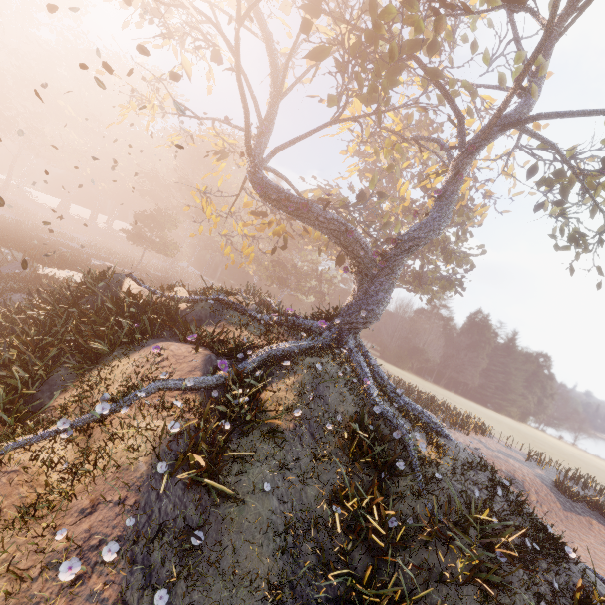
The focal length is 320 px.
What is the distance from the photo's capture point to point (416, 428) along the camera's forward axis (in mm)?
10856

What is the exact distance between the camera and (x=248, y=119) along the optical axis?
47.0 ft

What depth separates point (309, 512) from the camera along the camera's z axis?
7343 millimetres

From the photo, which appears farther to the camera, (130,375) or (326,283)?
(326,283)

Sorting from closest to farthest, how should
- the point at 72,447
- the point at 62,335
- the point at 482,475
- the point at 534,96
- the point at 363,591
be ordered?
the point at 363,591, the point at 72,447, the point at 482,475, the point at 62,335, the point at 534,96

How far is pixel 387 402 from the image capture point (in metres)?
11.5

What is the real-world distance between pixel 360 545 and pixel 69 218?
298 ft

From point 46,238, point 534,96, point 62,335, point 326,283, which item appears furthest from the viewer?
point 326,283

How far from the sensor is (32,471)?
6164 mm

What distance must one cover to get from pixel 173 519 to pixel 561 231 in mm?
22352

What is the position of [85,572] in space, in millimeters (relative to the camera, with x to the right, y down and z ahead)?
(-3418, 4258, 5065)

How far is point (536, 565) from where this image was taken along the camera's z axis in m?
7.55

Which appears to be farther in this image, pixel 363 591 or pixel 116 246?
pixel 116 246

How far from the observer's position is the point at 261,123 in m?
17.4

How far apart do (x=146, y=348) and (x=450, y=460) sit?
10233mm

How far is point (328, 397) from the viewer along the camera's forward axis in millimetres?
10333

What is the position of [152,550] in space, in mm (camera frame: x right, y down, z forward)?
(-2579, 4292, 5541)

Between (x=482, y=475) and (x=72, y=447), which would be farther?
(x=482, y=475)

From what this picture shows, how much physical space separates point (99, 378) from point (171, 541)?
505cm

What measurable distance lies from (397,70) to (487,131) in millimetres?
4482

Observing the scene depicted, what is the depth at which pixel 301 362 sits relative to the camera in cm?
1066

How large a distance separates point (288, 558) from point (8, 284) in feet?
73.0

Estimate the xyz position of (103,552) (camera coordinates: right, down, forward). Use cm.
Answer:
(-311, 392, 503)
